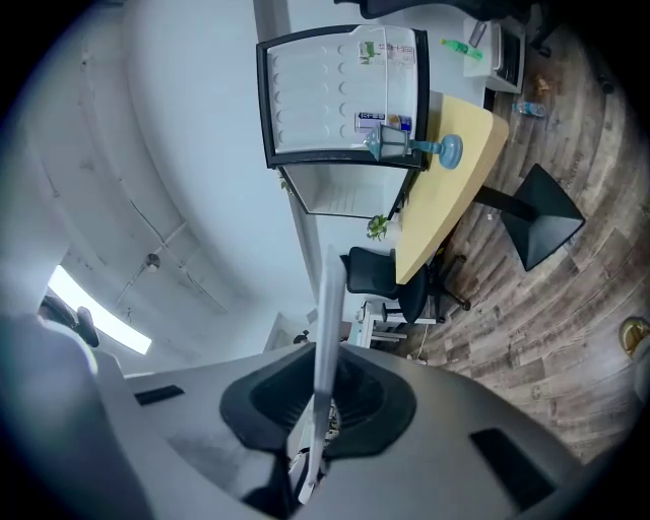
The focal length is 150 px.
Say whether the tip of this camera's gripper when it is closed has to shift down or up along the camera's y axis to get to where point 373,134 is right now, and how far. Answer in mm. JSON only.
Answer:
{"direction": "up", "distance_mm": 294}

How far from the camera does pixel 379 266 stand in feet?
4.757

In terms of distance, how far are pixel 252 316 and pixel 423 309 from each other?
96.69 inches

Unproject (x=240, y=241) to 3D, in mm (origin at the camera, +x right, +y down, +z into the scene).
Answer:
(-979, -273, 1604)

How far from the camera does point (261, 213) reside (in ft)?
4.208

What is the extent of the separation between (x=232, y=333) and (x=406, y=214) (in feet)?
9.214

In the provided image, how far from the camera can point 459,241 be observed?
106.2cm

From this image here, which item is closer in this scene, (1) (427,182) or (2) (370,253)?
(1) (427,182)

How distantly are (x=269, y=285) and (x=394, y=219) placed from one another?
1.966 m

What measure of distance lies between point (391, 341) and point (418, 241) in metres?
2.661

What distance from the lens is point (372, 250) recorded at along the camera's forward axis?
1529 mm

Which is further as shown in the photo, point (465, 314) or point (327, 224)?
point (327, 224)

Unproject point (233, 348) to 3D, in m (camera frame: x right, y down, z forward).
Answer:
(-1.458, 1.316, 2.014)

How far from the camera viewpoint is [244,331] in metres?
2.199

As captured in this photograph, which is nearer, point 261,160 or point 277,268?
point 261,160

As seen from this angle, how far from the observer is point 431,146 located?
8.38 inches

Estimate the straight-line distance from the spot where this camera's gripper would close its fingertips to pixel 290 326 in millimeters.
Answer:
3022

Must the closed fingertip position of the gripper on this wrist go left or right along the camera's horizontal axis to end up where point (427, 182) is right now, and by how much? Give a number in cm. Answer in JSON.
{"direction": "right", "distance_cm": 28.7}

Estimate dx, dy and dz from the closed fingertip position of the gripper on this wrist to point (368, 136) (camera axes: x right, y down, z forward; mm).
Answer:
(88, -302, 133)

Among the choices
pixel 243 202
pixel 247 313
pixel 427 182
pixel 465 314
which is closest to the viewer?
pixel 427 182

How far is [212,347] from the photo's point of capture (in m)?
1.995

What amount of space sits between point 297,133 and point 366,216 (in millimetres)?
497

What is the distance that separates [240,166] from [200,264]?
5.202 feet

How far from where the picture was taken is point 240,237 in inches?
61.22

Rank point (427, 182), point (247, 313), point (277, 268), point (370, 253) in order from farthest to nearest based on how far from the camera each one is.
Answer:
point (247, 313) > point (277, 268) > point (370, 253) > point (427, 182)

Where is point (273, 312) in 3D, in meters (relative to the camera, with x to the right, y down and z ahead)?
(-0.865, 0.783, 2.404)

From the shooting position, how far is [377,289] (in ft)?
4.980
